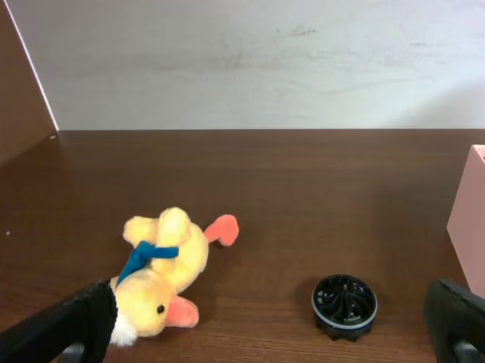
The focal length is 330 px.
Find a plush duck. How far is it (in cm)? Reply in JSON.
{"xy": [168, 240], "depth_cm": 27.1}
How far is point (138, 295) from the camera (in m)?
0.246
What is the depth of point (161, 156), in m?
0.560
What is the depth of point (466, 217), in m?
0.315
